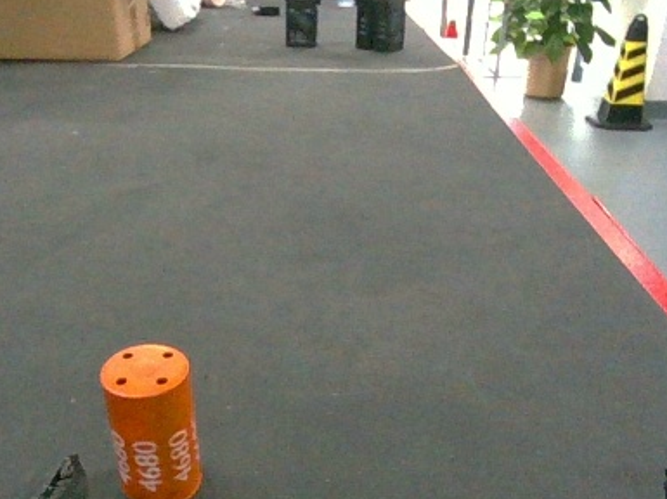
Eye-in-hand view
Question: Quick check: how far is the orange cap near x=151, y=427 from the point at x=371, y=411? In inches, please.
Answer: 6.2 inches

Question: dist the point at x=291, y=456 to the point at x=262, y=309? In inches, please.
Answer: 7.0 inches

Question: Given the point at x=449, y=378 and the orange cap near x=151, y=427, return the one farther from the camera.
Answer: The point at x=449, y=378

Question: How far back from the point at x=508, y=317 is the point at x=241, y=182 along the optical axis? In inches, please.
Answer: 11.1 inches

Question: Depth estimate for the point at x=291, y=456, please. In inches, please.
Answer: 15.8 inches

